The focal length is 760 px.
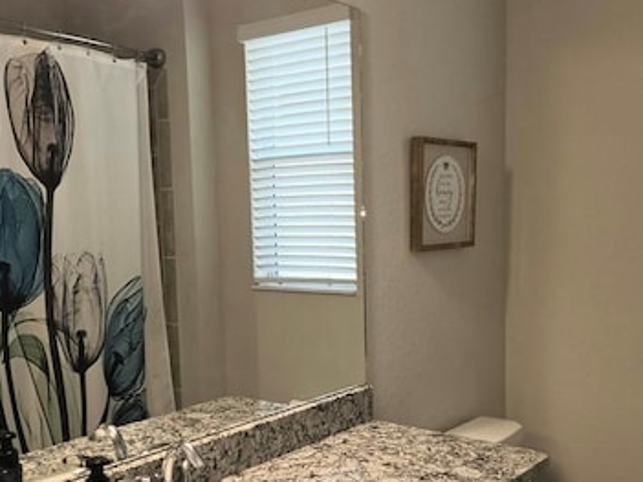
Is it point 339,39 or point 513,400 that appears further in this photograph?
point 513,400

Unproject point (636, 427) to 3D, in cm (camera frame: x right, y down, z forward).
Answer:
(110, 65, 259)

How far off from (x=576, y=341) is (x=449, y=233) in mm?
683

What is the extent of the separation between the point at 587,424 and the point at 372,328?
1.05 metres

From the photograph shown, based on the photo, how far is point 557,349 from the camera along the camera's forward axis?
2.76m

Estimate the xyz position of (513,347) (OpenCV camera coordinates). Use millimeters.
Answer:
(736, 406, 2866)

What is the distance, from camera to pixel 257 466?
1780 mm

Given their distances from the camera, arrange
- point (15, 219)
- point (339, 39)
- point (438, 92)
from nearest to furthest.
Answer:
point (15, 219) < point (339, 39) < point (438, 92)

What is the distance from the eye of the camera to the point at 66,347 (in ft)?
4.85

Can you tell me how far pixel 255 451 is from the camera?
5.86ft

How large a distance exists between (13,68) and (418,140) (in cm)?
126

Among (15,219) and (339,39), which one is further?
(339,39)

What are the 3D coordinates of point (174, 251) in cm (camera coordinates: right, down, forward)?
(-32, 2, 169)

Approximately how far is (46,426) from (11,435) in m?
0.08

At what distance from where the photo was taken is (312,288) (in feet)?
6.67

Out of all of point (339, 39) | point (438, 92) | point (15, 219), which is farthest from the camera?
point (438, 92)

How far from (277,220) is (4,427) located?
82 centimetres

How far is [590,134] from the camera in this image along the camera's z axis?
2.64 meters

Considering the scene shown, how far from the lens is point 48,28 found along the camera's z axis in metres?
1.45

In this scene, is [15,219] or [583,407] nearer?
[15,219]

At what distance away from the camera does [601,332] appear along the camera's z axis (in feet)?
8.71

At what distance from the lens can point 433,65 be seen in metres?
2.44

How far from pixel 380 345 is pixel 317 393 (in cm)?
30
